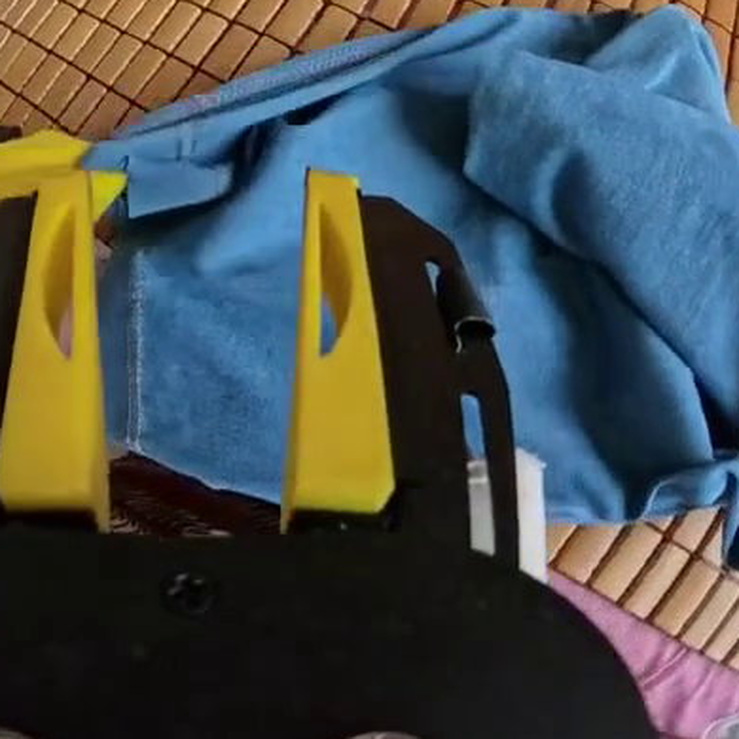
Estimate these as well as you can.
Input: How far from the camera would you say point (586, 258) is? No need to be exact.
Output: 0.23m
Input: If I'm looking through this camera, how far away is point (177, 10)? No need to be exact.
Output: 0.28m
Input: For my depth test, please say which of point (607, 252) and point (552, 446) is the farther object.
Output: point (552, 446)
Input: At what distance from the camera does point (586, 288) appear? No need to be exact.
Output: 0.24m
Input: What depth would a depth sensor at the camera report for point (529, 360)? No need to be exact.
Output: 0.26m
Input: Along the viewing direction, how far away is point (251, 55)? No need to be exact.
Output: 0.28m
Input: dist point (586, 258) to point (177, 10)? No need to be exact.
Output: 0.29m
